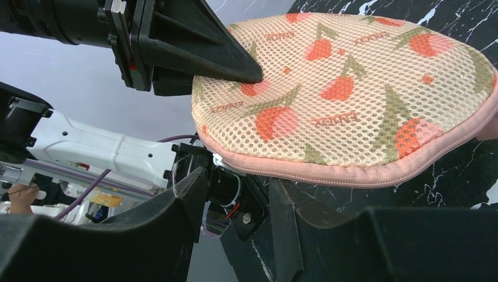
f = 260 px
**please estimate depth for the zipper at pixel (x=289, y=176)
Measure in centimetres. Digits only.**
12.4

**left or right for the zipper at pixel (x=289, y=176)**
right

